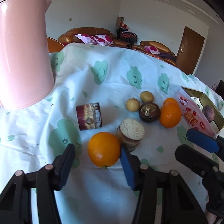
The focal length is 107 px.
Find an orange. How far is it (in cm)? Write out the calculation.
Location: (104, 151)
Edges: (87, 150), (120, 150)
Apparent size = 120 - 87 = 33 px
Actual size ≈ 3.4 cm
Distance from the camera = focal length * actual size / apparent size = 107 * 3.4 / 33 = 11.0 cm
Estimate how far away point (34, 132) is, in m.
0.135
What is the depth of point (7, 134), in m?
0.123
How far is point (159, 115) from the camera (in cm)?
15.7
